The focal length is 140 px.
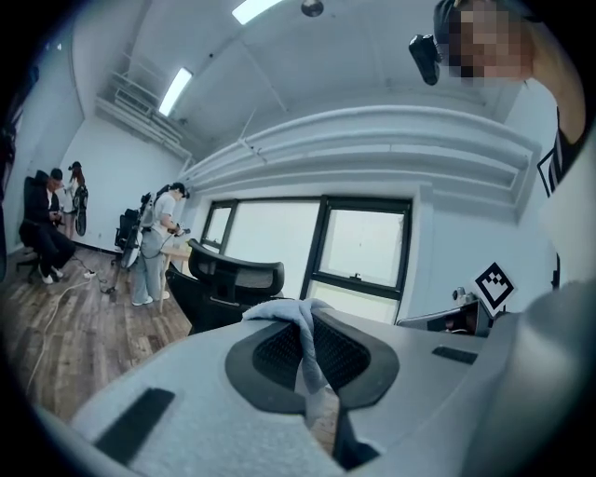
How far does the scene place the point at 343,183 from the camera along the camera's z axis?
4.001 ft

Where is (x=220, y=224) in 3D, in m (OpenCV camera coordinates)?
(-1.557, -0.258, 2.466)

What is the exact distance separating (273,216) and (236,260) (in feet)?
5.356

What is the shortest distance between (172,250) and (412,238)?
99.91 inches

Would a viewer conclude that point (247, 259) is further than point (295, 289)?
Yes

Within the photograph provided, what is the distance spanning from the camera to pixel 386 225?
125.5 centimetres

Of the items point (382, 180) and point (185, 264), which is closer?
point (382, 180)

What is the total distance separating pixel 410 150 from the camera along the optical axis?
845 millimetres

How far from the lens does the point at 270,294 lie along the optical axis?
1.502 feet

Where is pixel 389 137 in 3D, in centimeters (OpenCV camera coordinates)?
(64.3, -74.1, 80.0)

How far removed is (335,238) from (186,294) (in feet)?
4.358

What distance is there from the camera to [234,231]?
88.19 inches

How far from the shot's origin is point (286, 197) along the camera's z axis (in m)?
1.831

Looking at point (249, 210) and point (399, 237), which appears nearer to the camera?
point (399, 237)

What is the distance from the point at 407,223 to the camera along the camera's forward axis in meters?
1.123

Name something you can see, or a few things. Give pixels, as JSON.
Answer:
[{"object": "clothing", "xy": [278, 313]}]

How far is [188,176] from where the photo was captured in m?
2.097

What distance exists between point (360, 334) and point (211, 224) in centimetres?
318.7
